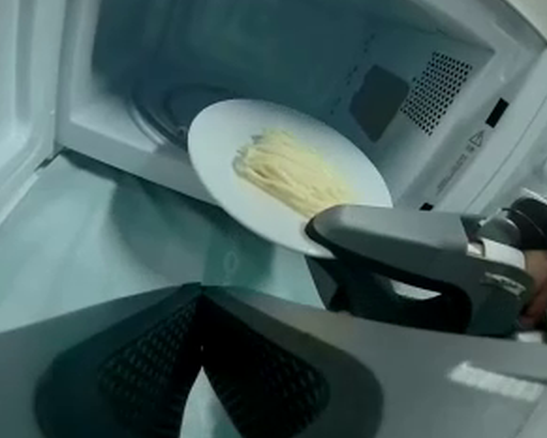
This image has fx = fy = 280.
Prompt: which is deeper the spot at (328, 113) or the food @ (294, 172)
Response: the spot at (328, 113)

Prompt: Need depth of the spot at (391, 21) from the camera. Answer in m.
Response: 0.271 m

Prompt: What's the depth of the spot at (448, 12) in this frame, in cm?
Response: 14.3 cm

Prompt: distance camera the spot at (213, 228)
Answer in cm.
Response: 24.1 cm

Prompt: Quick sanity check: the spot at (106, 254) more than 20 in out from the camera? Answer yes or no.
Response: no

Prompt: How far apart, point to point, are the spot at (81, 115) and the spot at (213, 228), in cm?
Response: 14.6 cm

